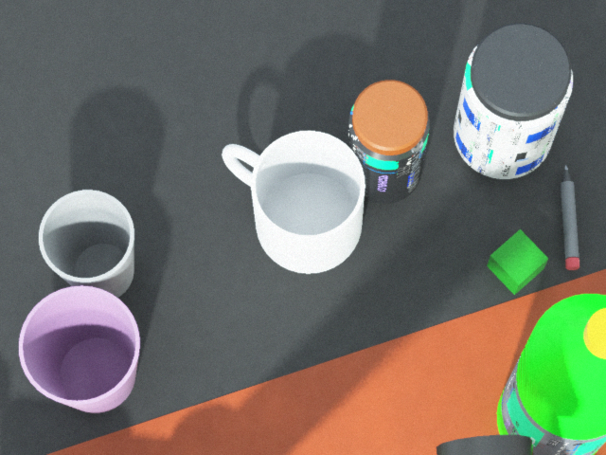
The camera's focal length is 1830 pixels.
Along the camera's viewing axis, the marker at (569, 222) is 150 cm out.
The distance separating the marker at (569, 222) and the cube at (517, 262) is roughly 6 cm.
Measured point to point, the cup at (80, 349) and the spot at (421, 165) are 31 cm apart.
Between the spot at (102, 411) and the spot at (402, 289), the distance is 26 cm.
The distance from the camera to the cube at (517, 262) is 147 cm.
The cup at (80, 349) has a depth from the camera of 148 cm.
Along the camera's viewing axis, the spot at (260, 430) is 146 cm out.
